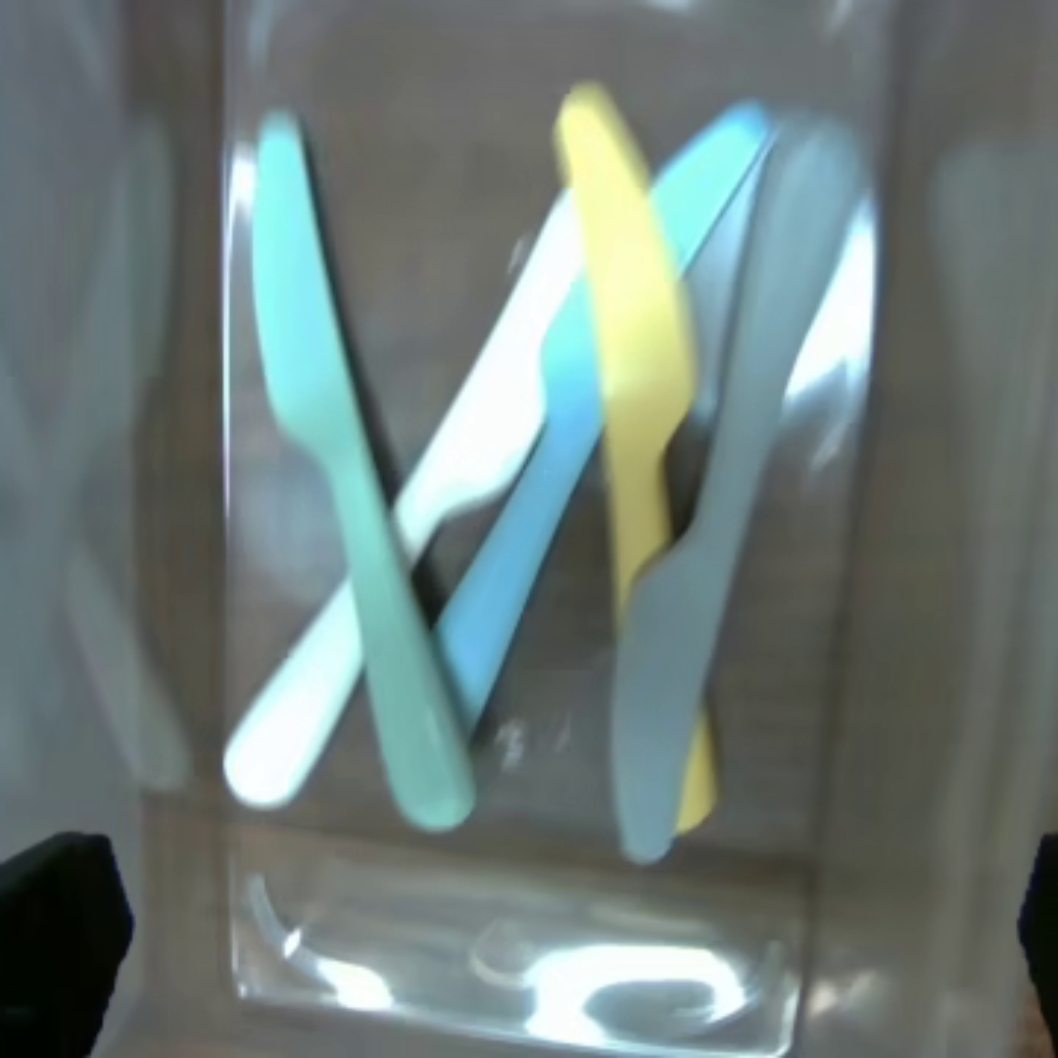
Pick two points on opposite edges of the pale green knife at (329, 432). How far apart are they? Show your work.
Actual span ≈ 17.3 cm
Opposite edges: (255, 159), (437, 831)
Span in the image = √((437 − 255)² + (831 − 159)²) = 696 px
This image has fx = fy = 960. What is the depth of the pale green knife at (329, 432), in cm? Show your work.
Distance from the camera = focal length × actual span ÷ span in the image = 960 × 17.3 ÷ 696 = 23.9 cm
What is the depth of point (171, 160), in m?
0.240
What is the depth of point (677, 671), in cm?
24.3
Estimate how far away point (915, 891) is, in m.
0.244
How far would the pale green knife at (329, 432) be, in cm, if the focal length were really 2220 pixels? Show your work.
Distance from the camera = focal length × actual span ÷ span in the image = 2220 × 17.3 ÷ 696 = 55.2 cm
